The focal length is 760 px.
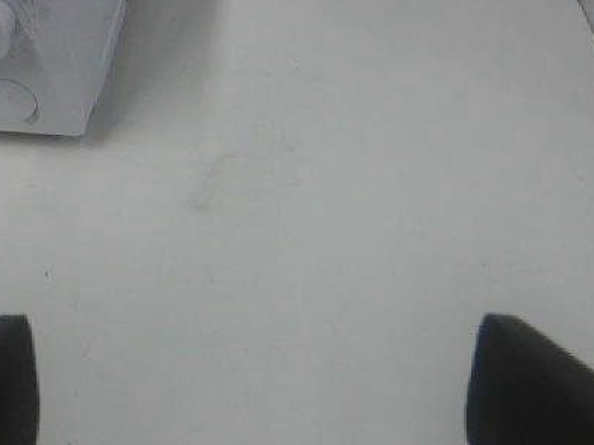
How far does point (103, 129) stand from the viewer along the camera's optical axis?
530 mm

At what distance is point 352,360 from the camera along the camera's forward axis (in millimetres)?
430

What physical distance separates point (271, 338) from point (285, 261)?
2.18 inches

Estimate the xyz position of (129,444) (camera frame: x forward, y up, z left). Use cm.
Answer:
(38.9, -11.2, 8.5)

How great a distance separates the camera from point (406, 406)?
1.365 ft

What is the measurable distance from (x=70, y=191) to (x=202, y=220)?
0.091 metres

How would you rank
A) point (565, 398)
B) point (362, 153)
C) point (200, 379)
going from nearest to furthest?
point (565, 398), point (200, 379), point (362, 153)

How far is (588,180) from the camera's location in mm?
540

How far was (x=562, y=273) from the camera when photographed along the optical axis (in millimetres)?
485

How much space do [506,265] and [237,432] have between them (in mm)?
200

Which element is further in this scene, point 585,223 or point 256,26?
point 256,26

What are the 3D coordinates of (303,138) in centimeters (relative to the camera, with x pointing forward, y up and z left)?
(54.2, 6.1, -0.5)

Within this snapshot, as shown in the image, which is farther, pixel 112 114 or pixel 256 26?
pixel 256 26

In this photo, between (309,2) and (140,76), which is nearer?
(140,76)

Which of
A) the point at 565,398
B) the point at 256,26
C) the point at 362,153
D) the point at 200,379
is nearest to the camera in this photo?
the point at 565,398

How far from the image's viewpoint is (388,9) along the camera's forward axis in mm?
650

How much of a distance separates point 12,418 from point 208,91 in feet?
1.551

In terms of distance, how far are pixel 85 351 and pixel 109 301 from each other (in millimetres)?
34

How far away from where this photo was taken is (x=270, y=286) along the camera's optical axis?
458mm

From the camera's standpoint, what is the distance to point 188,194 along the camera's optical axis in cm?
49.8

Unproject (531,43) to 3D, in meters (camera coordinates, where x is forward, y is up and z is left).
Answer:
(0.636, 0.150, -0.194)

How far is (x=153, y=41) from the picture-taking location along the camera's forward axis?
1.961 feet

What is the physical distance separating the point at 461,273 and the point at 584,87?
0.225m
